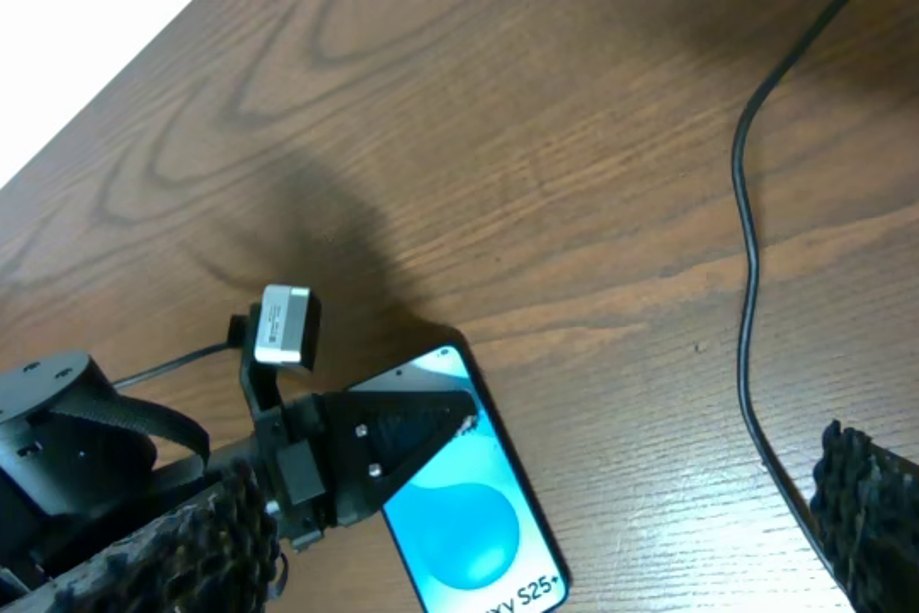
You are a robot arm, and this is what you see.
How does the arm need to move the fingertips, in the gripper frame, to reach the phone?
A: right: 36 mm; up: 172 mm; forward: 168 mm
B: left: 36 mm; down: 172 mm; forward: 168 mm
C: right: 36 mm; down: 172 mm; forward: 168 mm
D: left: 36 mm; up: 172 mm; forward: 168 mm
B

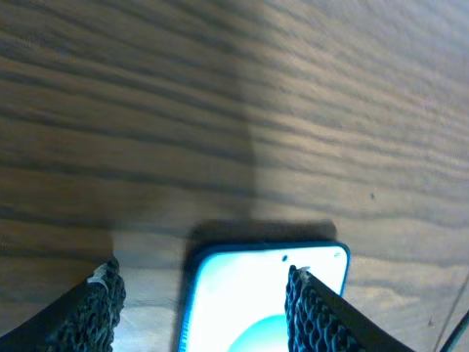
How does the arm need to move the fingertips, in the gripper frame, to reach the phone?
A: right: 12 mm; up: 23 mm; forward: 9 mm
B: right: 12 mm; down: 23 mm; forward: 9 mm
B

